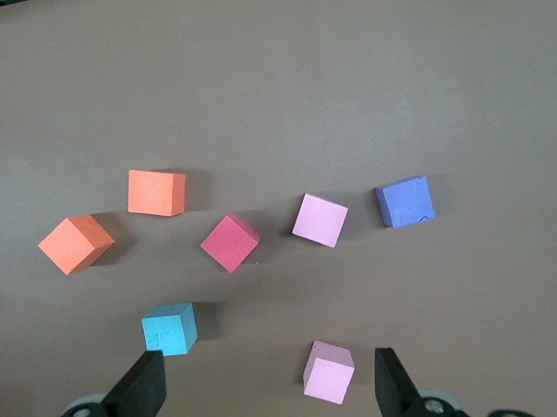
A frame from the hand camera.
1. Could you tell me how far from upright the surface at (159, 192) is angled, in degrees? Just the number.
89
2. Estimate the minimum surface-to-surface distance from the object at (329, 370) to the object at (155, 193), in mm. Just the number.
283
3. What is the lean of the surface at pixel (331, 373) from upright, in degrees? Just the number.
88
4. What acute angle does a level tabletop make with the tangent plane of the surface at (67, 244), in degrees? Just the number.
1
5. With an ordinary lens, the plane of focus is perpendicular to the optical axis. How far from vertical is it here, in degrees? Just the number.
84
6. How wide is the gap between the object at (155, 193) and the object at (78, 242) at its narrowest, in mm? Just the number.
69
